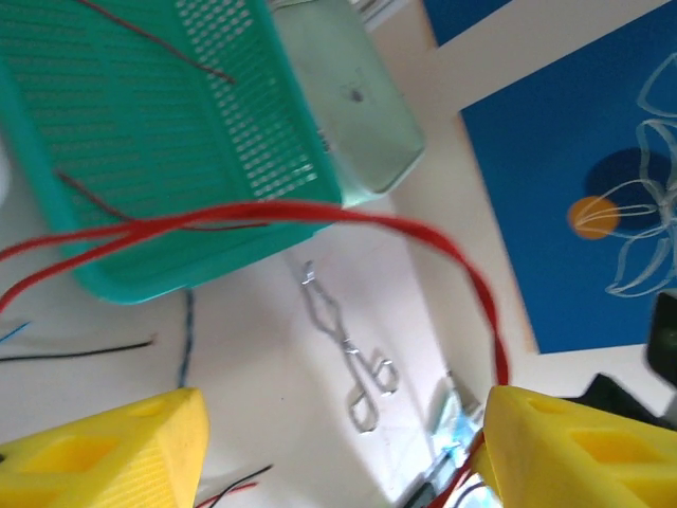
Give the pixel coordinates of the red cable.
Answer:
(317,211)

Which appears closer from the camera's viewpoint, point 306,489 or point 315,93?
point 306,489

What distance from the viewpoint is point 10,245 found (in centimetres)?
30.1

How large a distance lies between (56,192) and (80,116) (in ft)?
0.523

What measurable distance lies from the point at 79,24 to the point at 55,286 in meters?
0.245

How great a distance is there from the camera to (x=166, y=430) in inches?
2.96

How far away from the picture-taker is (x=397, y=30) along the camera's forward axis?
72.3 centimetres

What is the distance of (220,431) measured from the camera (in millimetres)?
381

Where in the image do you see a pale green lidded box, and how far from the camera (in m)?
[354, 101], 0.535 m

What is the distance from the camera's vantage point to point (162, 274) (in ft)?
0.892

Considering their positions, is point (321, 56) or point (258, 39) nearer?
point (258, 39)

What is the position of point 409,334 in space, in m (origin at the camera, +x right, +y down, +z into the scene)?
(0.108, 0.125, 0.636)

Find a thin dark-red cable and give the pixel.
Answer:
[158, 42]

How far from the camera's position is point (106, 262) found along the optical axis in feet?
1.125

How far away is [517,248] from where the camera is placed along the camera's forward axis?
660 millimetres

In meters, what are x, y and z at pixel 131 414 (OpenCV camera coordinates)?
(-0.039, 0.030, 0.078)

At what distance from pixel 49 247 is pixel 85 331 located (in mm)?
71

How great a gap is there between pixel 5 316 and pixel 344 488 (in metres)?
0.373

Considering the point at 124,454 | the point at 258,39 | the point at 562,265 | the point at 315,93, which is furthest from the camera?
the point at 562,265

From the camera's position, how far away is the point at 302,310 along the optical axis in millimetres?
491

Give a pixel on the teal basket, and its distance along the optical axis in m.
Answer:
(158, 280), 0.268 m
